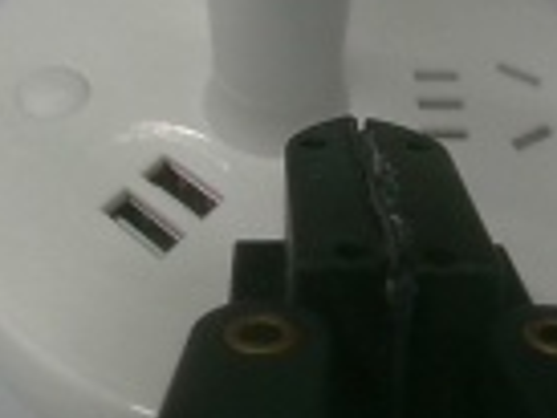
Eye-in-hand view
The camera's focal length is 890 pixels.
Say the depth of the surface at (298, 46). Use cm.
12.5 cm.
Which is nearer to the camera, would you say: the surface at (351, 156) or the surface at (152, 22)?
The surface at (351, 156).
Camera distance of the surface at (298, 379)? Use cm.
6.9 cm.
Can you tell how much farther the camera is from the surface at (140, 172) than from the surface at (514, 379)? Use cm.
7.1 cm.
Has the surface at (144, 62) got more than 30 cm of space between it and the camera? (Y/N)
N.
